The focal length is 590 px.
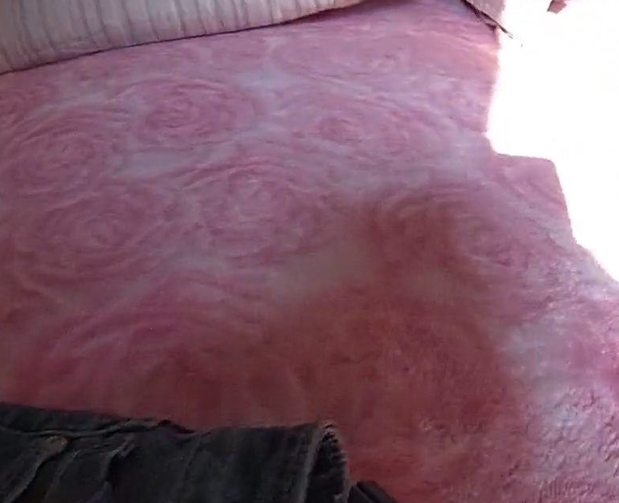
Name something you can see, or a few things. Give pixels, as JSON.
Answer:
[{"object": "pink rose-patterned blanket", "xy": [226, 196]}]

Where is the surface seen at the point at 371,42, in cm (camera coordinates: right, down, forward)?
(6.9, -21.9, 59.3)

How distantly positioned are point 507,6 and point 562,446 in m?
0.56

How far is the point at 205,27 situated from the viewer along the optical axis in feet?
2.02

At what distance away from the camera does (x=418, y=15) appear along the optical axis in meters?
0.67

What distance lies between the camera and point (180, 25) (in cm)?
60.5

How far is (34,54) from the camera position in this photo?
22.71 inches

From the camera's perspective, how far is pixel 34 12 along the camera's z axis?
0.56 m

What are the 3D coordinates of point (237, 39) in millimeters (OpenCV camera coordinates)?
(-70, -230, 608)

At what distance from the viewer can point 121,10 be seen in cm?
58.3

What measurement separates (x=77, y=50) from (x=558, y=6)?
54.7 centimetres

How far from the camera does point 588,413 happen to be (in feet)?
0.77

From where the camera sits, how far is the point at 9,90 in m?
0.55
